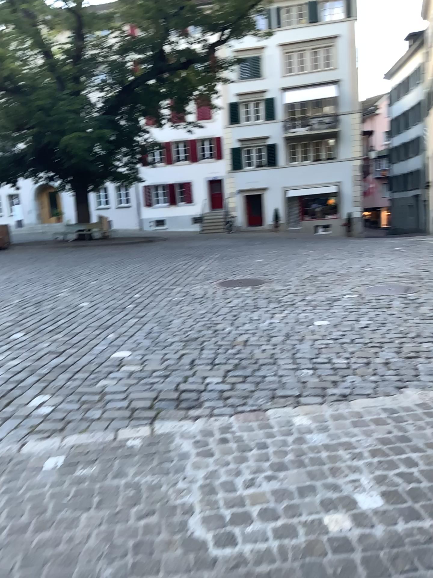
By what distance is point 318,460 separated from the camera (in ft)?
7.80

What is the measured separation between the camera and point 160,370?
388 cm

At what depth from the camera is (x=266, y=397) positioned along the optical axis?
3236 millimetres

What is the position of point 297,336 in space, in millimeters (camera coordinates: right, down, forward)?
(788, 515, 4590)

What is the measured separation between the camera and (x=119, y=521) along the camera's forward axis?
1982 millimetres

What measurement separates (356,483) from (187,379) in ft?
5.63

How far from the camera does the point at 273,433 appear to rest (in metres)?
2.69

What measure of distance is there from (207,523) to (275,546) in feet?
0.96

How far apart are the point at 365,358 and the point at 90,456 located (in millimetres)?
2312

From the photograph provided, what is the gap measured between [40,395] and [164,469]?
1.49 metres

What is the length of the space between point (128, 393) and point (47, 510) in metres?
1.36

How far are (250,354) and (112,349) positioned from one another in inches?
51.0

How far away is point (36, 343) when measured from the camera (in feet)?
15.5

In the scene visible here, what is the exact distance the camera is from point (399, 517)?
1.93m

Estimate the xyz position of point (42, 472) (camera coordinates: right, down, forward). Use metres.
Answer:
(-0.87, 0.95, 2.41)

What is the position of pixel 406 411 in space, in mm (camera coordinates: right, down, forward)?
(1148, 772, 2887)

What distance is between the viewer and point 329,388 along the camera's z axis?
3322mm

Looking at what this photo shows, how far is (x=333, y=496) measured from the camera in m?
2.08
